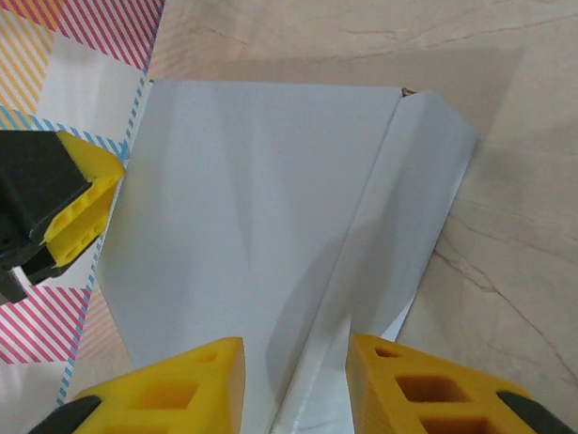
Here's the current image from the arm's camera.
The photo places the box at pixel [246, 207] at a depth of 128 millimetres.
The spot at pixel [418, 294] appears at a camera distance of 105 millimetres.
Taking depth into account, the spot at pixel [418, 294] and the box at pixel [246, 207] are 62 millimetres apart.
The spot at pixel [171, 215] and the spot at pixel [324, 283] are 98 millimetres apart.
